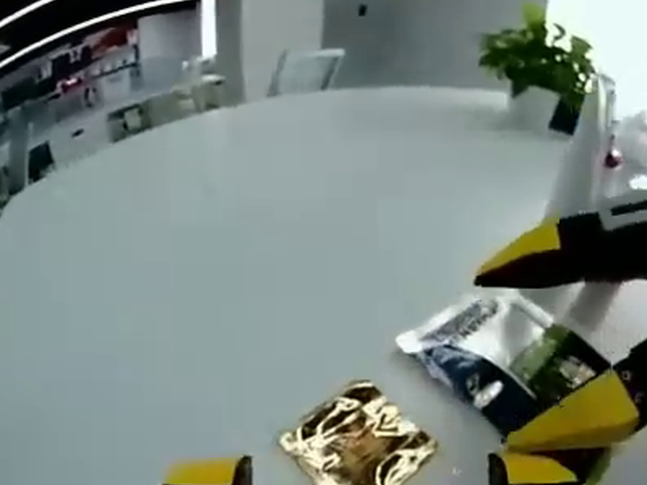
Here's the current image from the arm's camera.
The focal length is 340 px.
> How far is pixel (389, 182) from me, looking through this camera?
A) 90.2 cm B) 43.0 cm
B) 43.0 cm
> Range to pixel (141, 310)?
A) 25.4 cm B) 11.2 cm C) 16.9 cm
A) 25.4 cm
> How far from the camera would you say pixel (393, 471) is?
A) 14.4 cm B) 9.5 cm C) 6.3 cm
A) 14.4 cm
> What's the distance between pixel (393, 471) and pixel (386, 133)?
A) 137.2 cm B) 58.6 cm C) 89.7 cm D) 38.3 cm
B) 58.6 cm
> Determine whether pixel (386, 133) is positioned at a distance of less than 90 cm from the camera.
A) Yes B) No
A) Yes
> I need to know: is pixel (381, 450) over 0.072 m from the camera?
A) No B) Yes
B) Yes
